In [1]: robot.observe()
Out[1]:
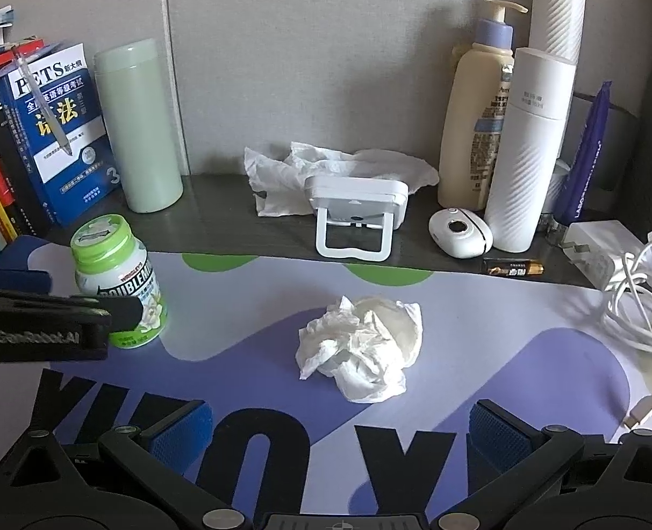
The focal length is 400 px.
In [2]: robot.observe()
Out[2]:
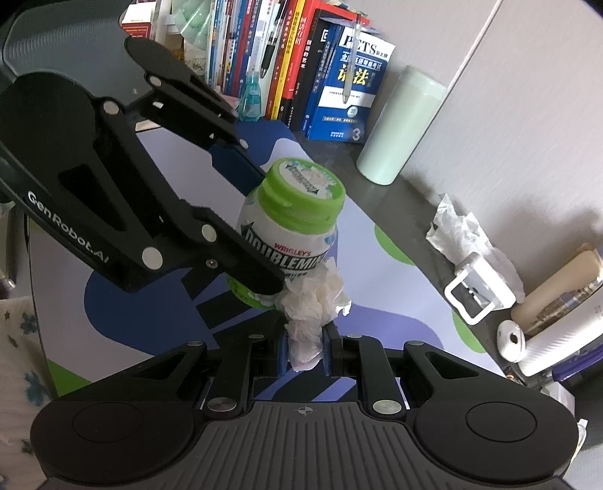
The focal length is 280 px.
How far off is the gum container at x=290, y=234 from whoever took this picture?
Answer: roughly 0.122 meters
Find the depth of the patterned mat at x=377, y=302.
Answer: roughly 0.249 meters
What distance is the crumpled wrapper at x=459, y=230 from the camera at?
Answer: roughly 0.312 meters
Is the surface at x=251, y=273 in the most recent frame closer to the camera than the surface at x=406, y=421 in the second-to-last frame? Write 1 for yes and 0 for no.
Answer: 1
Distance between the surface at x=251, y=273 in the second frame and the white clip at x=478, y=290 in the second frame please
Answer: roughly 0.264 meters
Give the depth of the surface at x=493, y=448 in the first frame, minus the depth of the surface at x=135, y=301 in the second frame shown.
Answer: -0.070 meters
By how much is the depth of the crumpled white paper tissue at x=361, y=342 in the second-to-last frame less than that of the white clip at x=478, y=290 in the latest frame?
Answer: 0.073 meters
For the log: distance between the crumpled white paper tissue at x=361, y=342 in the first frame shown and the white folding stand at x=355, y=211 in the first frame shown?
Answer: roughly 0.127 meters
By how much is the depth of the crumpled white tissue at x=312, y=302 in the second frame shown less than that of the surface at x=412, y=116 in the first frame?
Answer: 0.229 meters
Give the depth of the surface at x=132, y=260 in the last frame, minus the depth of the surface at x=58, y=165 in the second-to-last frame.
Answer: -0.276 meters
